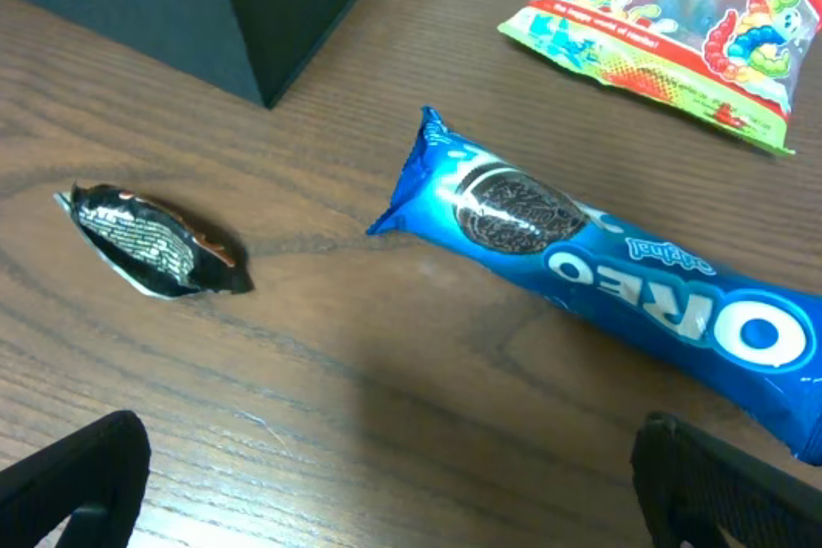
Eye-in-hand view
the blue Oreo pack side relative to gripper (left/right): Right
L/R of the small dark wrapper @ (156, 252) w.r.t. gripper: Left
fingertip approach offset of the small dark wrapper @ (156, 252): 0.103 metres
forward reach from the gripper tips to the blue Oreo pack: 0.066 metres
